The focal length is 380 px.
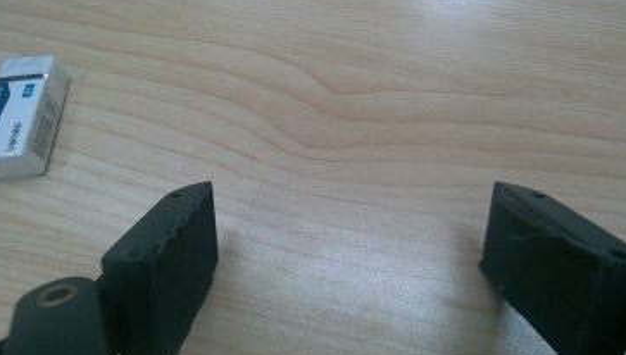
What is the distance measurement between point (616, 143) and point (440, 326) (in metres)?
0.088

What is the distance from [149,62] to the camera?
0.143m

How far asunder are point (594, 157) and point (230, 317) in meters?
0.122

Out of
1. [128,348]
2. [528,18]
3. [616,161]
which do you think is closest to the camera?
[128,348]

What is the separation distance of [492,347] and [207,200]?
7.8 centimetres

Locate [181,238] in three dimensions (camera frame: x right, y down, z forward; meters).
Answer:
(-0.025, 0.012, 0.071)

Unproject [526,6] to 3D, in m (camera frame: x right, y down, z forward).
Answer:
(0.090, -0.072, 0.156)

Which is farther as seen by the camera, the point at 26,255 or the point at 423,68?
the point at 423,68

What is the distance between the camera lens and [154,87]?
0.137 metres

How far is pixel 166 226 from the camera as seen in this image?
70mm

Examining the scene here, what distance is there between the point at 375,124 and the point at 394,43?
1.62 inches

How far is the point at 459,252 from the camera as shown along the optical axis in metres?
0.104

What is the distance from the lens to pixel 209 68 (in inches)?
5.56

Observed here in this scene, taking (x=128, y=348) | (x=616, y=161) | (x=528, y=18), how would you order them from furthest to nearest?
(x=528, y=18) → (x=616, y=161) → (x=128, y=348)

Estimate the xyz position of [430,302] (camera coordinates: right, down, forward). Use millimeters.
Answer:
(31, 33, 98)

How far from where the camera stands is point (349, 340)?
0.307 feet

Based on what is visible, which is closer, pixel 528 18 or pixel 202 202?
pixel 202 202

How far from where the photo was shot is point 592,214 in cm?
10.9

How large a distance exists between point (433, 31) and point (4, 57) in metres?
0.168

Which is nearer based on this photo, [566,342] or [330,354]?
[566,342]

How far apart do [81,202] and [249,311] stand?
0.062m

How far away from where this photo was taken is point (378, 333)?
0.309ft

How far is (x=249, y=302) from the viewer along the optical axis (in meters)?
0.099
